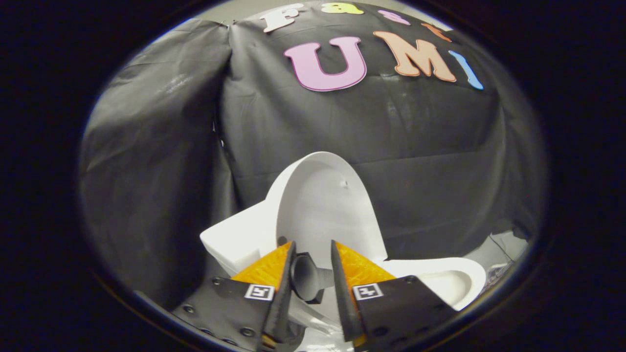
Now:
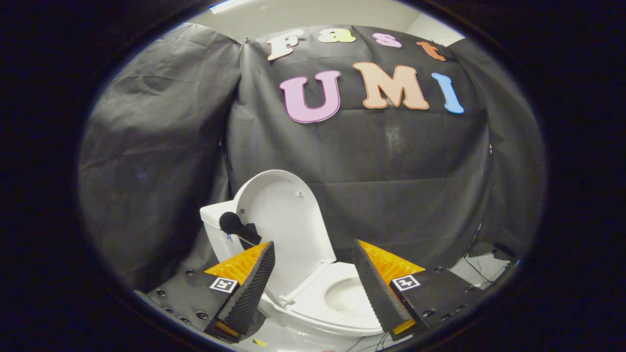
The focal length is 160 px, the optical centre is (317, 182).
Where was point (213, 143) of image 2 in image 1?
[204, 128]
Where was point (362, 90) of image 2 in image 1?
[390, 56]
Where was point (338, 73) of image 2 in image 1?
[358, 39]
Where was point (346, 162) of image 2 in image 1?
[383, 136]
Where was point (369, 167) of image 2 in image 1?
[409, 142]
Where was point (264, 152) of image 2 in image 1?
[274, 131]
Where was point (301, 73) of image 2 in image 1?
[310, 40]
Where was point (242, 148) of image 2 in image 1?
[244, 130]
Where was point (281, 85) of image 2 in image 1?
[287, 52]
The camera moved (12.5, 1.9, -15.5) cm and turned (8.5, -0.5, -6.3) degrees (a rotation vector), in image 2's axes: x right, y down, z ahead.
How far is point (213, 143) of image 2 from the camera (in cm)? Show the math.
In image 1: (204, 128)
Lens distortion: too large to triangulate
Estimated depth ≈ 62.8 cm
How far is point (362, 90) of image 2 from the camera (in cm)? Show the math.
In image 1: (390, 56)
Lens distortion: too large to triangulate
Estimated depth ≈ 59.4 cm
